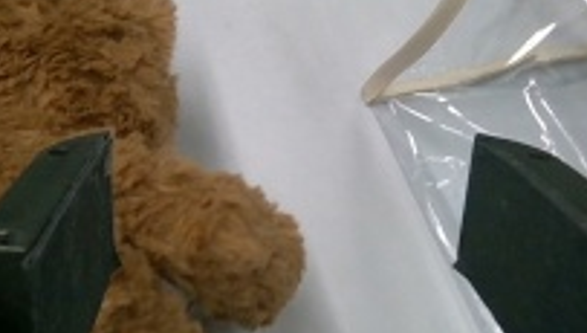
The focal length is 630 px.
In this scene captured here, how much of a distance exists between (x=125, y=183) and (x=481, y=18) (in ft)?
1.001

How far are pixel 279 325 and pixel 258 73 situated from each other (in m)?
0.157

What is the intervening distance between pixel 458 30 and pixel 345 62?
0.274ft

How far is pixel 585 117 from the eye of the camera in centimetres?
38.2

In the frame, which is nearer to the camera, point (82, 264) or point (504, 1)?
point (82, 264)

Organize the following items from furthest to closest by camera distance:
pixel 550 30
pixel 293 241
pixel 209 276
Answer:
pixel 550 30, pixel 293 241, pixel 209 276

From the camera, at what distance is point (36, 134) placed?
0.207m

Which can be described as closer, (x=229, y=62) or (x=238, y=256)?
(x=238, y=256)

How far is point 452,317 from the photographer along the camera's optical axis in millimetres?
300

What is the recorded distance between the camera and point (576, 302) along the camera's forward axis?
0.252ft

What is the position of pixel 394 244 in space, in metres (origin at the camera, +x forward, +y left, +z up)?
(0.320, -0.049, -0.038)

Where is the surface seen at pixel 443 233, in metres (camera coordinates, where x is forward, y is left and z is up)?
(0.327, -0.074, -0.033)

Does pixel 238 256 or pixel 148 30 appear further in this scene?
pixel 148 30

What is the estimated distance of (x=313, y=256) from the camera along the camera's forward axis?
0.310 meters

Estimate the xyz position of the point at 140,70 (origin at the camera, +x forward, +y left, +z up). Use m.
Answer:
(0.243, 0.061, 0.038)

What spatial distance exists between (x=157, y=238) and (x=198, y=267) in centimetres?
1.7

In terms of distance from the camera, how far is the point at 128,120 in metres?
0.230

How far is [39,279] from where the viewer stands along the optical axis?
66 mm

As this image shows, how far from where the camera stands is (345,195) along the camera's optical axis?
33.4cm

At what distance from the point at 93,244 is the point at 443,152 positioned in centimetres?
29.2

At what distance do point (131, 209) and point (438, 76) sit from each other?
241 mm

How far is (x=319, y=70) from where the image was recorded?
384 mm

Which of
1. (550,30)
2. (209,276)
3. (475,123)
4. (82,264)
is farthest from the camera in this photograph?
(550,30)
